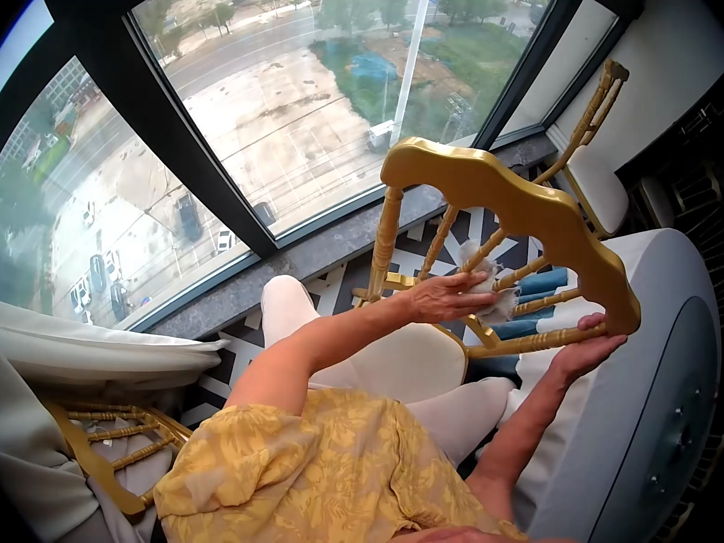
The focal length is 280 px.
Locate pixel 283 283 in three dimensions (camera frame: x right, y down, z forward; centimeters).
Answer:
(-20.7, 3.3, 71.5)

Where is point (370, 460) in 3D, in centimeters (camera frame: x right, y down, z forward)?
(0.8, 21.1, 25.6)

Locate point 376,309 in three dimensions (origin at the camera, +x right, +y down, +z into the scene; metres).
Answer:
(0.024, 0.062, 0.451)

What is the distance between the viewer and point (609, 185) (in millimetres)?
808

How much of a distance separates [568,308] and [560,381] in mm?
464

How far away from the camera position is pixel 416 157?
0.892ft

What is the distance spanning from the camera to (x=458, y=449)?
0.51 m

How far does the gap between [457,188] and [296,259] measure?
77.9 centimetres

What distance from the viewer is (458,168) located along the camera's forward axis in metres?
0.27

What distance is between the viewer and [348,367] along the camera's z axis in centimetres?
58.5

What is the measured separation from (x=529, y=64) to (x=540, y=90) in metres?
0.92

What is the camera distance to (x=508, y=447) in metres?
0.32

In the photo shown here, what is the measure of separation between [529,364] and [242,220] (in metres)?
0.85

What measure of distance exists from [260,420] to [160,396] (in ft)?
2.79

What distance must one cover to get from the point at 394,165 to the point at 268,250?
734mm

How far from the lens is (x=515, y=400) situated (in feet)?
1.93

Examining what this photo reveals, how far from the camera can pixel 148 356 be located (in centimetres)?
57.6

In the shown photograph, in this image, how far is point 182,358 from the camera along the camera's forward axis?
0.73 metres
